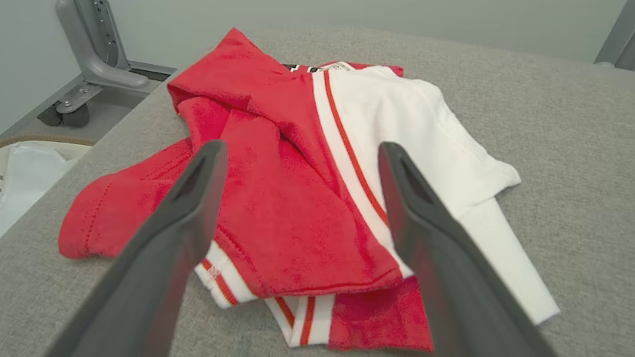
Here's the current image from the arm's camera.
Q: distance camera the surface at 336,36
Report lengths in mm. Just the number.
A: 382
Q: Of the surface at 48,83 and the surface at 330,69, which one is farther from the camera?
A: surface at 48,83
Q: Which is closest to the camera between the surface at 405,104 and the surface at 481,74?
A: surface at 405,104
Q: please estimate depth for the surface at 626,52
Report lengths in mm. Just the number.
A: 592
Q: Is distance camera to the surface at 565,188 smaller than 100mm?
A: No
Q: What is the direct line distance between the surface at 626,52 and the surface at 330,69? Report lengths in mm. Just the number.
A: 589
